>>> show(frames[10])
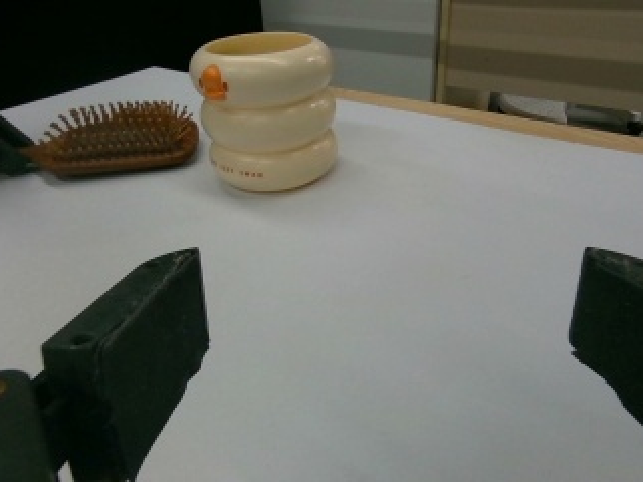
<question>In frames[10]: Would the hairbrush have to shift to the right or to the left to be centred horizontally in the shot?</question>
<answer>right</answer>
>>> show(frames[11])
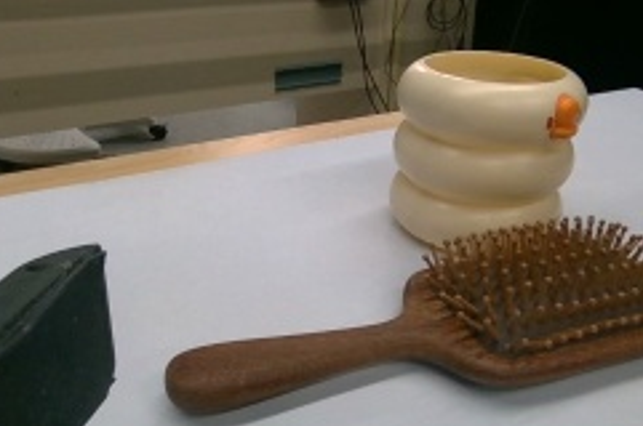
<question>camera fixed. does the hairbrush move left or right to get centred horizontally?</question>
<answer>left</answer>
